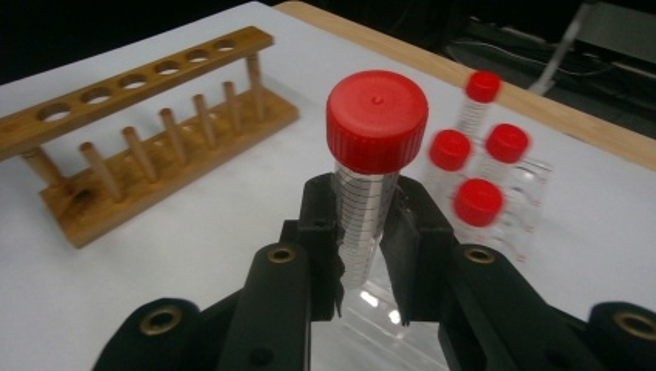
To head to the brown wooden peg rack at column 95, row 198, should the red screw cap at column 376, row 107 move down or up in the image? down
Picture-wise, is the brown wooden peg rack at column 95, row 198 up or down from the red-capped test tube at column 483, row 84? down
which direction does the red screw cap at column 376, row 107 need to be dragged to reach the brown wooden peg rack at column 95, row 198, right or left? left
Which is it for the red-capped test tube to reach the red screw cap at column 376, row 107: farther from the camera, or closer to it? closer
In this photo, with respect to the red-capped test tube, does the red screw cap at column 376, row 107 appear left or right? left
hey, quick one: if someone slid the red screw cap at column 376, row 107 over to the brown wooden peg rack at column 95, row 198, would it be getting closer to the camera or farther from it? farther
